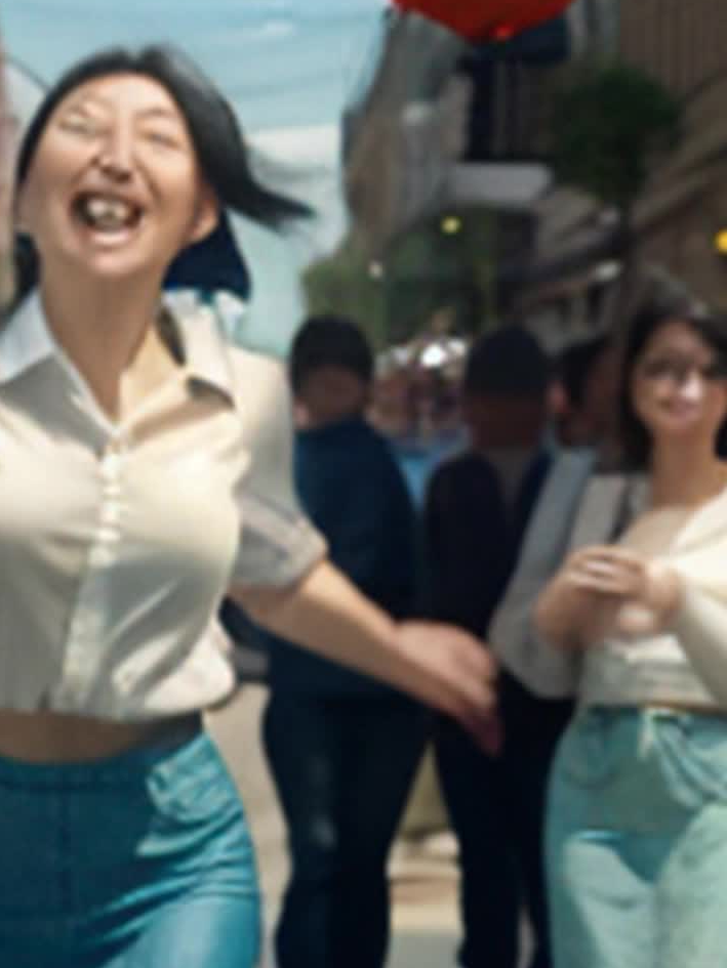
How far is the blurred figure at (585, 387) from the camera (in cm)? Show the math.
Edge pixels: (598, 335), (594, 453)
Actual size ≈ 25.8 cm
Size in the image = sqrt((598 - 594)^2 + (453 - 335)^2) = 118 px
Focal length ≈ 3370 px
Distance = focal length * actual size / size in the image = 3370 * 25.8 / 118 = 736.8 cm
